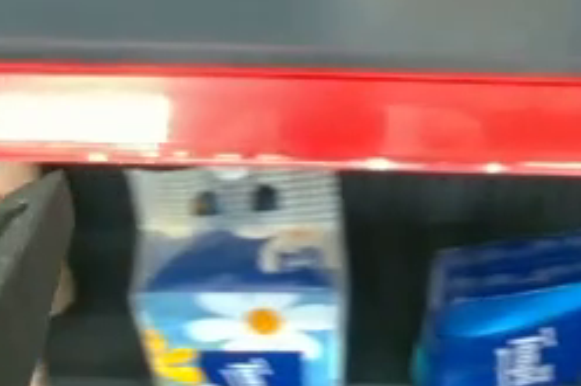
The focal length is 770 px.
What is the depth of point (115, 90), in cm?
28.9
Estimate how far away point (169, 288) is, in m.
0.477
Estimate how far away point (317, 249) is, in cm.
49.1
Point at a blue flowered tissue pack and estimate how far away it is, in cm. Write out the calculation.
Pixel: (240, 272)
Edges: (134, 305), (345, 305)
Size in the image = 345 - 134 = 211 px
Physical size ~ 13.2 cm
Depth = focal length * physical size / size in the image = 770 * 13.2 / 211 = 48.2 cm
